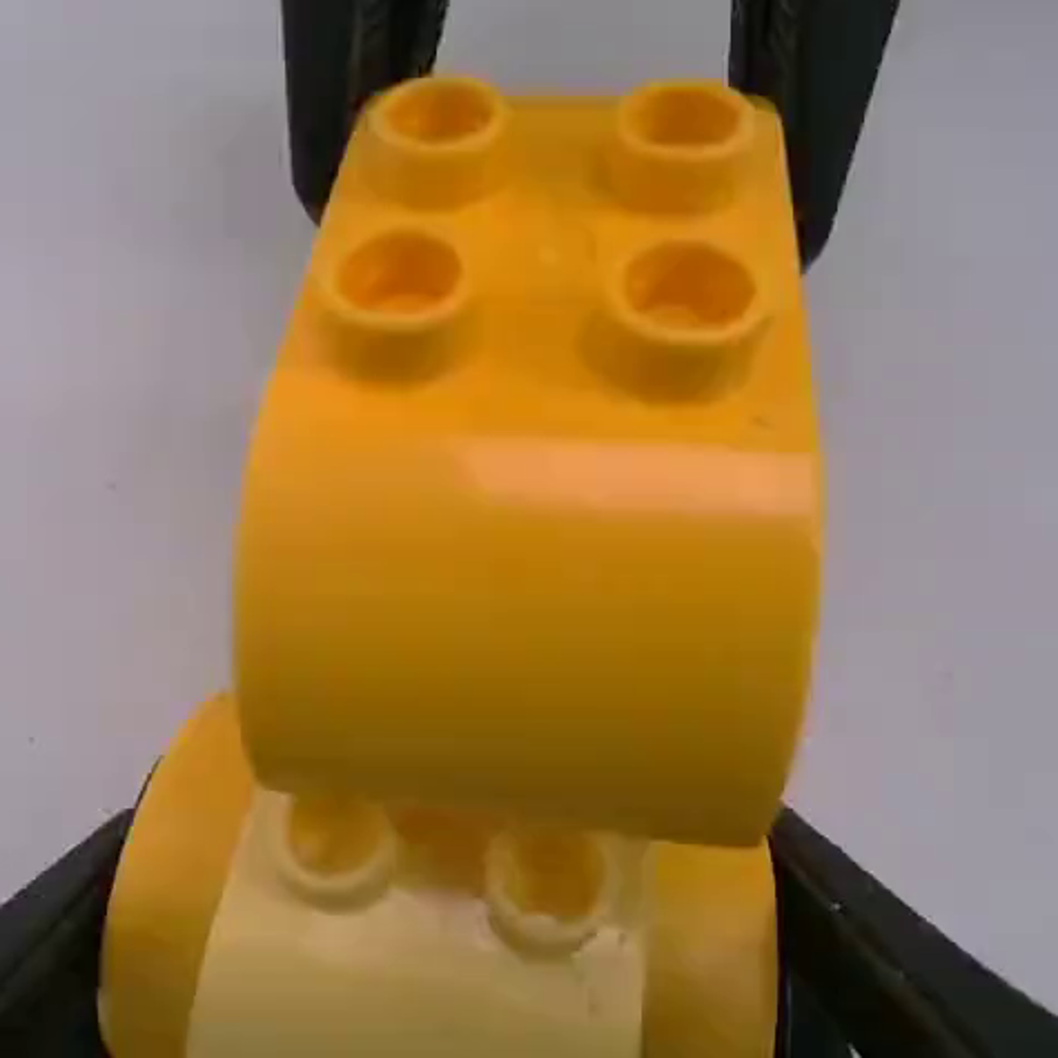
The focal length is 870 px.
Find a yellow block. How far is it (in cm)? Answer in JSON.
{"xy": [531, 533], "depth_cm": 4.8}
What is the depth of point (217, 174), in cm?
17.7
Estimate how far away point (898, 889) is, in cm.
10.3
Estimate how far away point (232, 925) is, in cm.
6.4
